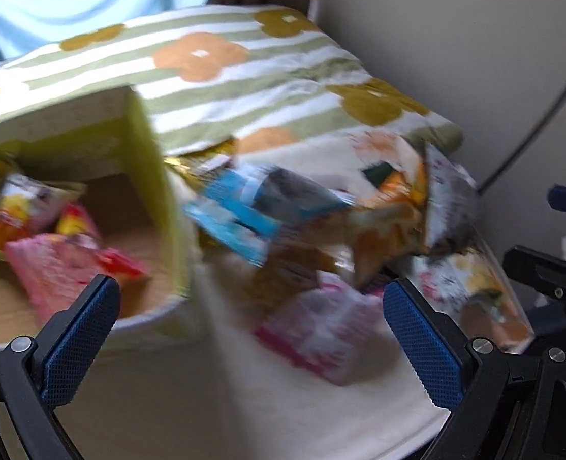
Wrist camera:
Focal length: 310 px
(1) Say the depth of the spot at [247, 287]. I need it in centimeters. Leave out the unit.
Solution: 31.5
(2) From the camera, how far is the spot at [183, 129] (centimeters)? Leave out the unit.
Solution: 67.4
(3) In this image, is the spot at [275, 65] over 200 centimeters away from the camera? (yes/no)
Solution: No.
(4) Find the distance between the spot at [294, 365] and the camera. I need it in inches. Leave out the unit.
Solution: 11.3
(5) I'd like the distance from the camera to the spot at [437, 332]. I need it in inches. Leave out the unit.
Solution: 3.2
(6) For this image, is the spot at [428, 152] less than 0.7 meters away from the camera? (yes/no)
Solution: Yes.
